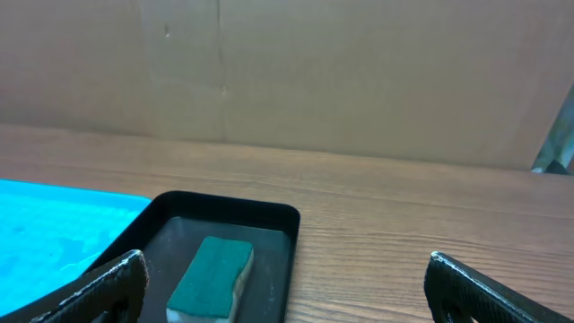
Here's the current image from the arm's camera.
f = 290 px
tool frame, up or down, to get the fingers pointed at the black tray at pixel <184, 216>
down
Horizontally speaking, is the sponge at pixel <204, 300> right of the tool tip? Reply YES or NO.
NO
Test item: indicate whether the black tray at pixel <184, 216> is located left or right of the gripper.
left
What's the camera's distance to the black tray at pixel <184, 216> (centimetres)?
39.4 cm
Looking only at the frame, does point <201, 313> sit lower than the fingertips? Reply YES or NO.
YES
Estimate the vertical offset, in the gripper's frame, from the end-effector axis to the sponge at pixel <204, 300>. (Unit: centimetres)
down by 14.5 cm
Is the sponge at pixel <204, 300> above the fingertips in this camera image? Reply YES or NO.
NO
